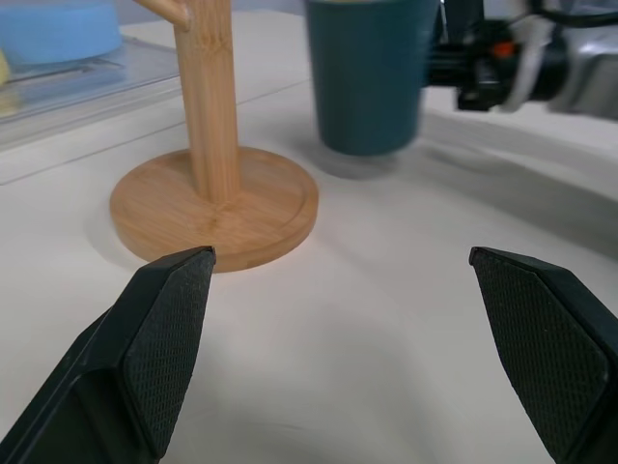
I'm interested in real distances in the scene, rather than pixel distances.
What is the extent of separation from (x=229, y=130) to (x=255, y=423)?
0.152m

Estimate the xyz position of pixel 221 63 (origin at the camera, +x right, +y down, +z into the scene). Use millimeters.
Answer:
(-44, -87, 193)

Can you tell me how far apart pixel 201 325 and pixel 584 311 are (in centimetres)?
7.7

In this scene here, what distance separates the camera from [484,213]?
0.265m

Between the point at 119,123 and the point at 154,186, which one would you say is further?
the point at 119,123

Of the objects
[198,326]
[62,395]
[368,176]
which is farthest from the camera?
[368,176]

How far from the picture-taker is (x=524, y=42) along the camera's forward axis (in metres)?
0.240

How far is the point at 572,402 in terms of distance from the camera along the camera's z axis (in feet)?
0.206

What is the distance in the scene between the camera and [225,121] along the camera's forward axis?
8.32 inches

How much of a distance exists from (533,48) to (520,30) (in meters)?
0.014

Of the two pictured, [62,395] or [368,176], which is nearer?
[62,395]

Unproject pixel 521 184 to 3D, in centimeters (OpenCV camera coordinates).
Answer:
(16.7, -3.9, 29.7)

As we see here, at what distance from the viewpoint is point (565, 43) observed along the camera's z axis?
244 mm

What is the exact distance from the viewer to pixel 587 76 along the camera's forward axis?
0.244m

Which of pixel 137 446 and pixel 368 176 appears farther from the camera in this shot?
pixel 368 176

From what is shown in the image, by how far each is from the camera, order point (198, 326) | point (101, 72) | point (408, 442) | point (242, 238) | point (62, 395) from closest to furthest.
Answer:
point (62, 395)
point (198, 326)
point (408, 442)
point (242, 238)
point (101, 72)

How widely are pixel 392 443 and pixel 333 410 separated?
0.024 meters

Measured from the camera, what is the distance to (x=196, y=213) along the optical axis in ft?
0.750

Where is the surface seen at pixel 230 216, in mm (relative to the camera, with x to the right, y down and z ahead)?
(-47, -10, 229)

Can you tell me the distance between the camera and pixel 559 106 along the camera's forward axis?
0.881 feet

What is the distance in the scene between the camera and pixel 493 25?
0.833 feet

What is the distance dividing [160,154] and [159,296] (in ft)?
0.881

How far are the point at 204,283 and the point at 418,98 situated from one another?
0.218m
